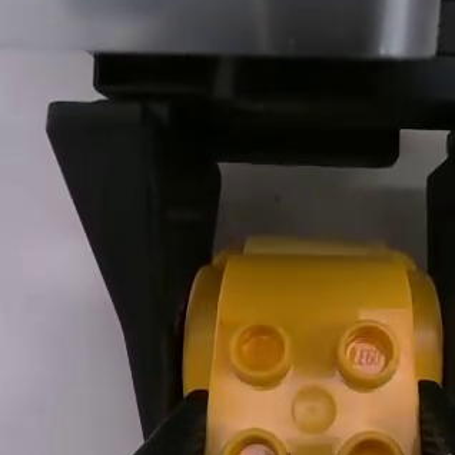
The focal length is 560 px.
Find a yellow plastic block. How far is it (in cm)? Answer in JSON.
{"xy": [308, 335], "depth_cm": 9.1}
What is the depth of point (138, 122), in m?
0.097
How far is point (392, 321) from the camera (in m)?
0.093
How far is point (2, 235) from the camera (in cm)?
16.2
